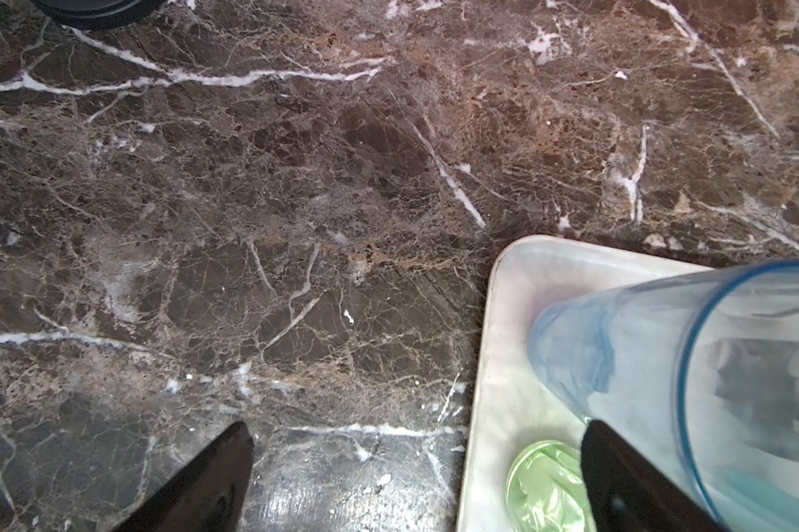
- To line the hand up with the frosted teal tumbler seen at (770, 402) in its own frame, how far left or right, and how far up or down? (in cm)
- 14.5 cm right / 3.4 cm down
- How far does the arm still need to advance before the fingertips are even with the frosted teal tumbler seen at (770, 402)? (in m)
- 0.039 m
